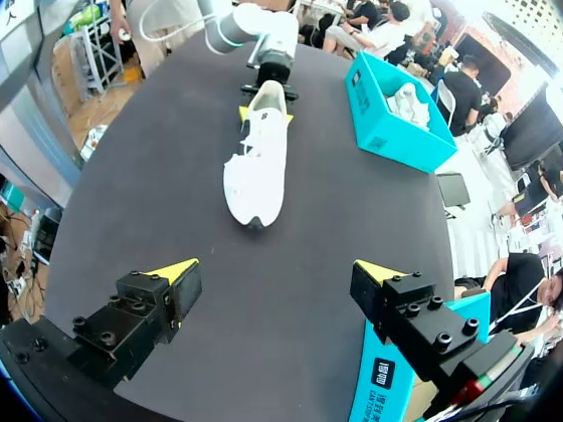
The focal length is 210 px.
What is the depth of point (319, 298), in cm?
32.8
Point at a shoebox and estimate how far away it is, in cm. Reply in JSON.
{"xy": [384, 135], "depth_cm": 46.8}
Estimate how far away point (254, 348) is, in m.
0.266
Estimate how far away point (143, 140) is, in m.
0.397
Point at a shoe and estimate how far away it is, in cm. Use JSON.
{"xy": [254, 171], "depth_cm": 33.5}
